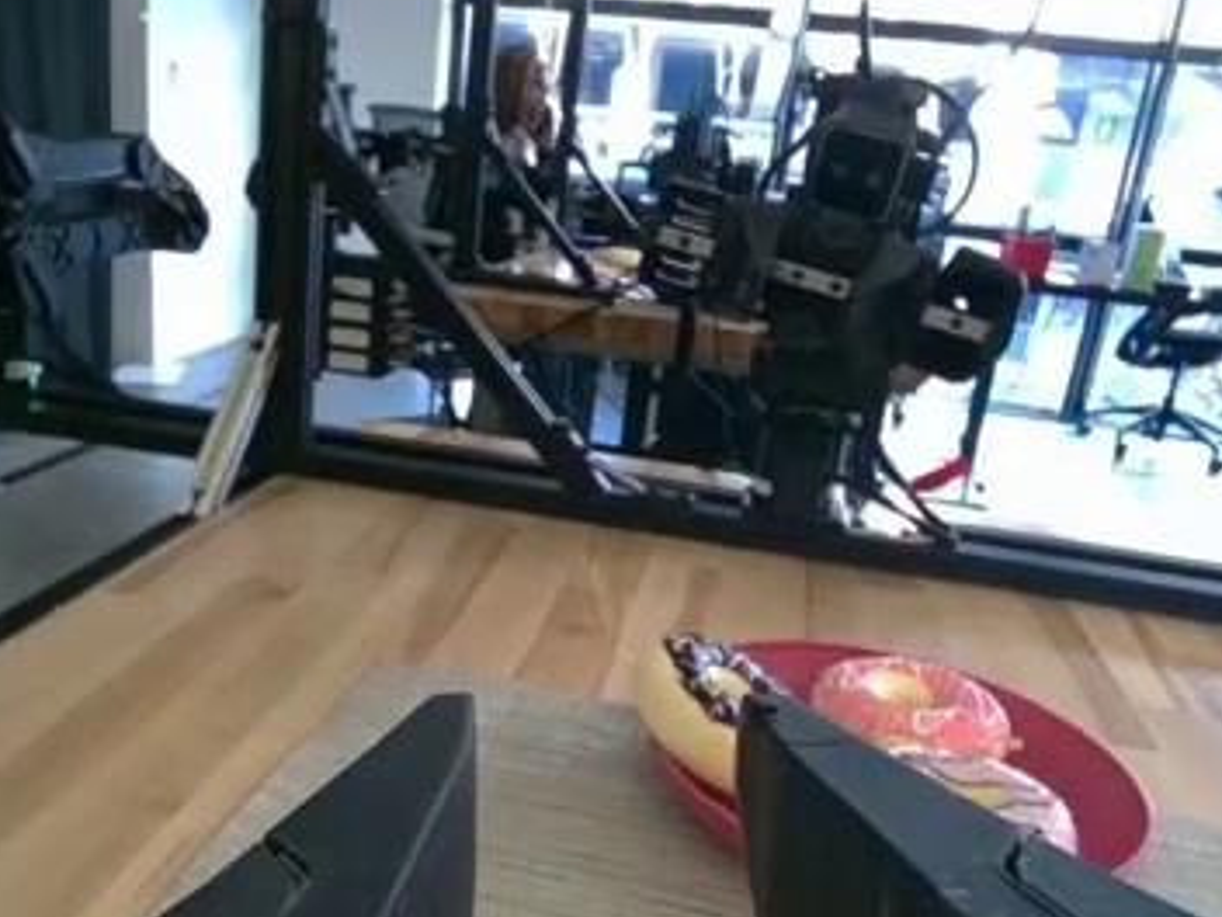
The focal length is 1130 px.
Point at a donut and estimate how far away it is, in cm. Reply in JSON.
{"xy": [900, 703], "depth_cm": 48.0}
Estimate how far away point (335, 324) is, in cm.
82.4
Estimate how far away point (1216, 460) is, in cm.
353.3
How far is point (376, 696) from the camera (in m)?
0.510
